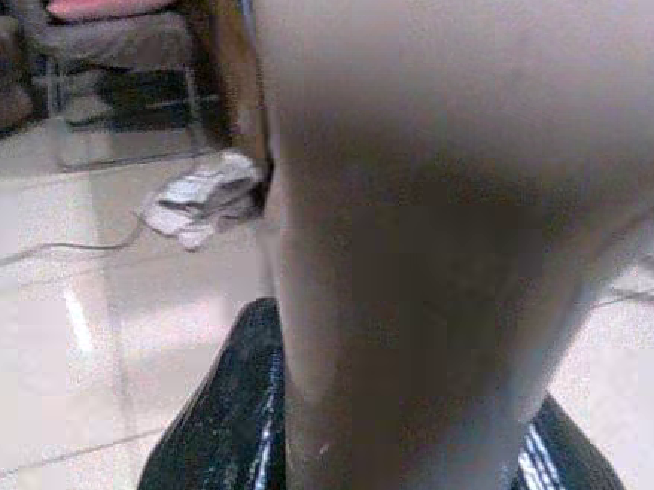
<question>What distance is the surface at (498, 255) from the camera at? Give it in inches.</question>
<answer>about 2.0 inches</answer>
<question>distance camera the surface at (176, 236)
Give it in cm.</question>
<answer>about 136.8 centimeters</answer>
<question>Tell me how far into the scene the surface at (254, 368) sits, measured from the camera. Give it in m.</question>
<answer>about 0.067 meters</answer>
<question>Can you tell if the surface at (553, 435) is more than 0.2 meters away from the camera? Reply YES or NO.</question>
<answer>NO</answer>
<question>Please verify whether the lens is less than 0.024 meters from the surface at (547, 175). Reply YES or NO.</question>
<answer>NO</answer>
